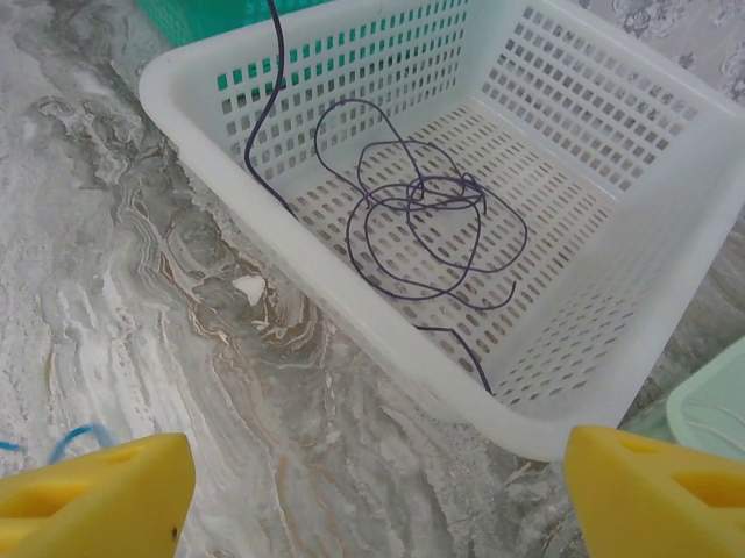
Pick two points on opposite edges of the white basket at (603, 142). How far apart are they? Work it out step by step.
Real size ~ 26.7 cm
Edge pixels: (217, 37), (680, 315)
Size in the image = sqrt((680 - 217)**2 + (315 - 37)**2) = 540 px
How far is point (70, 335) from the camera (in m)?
0.244
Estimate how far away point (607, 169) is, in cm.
39.5
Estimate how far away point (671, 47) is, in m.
0.428
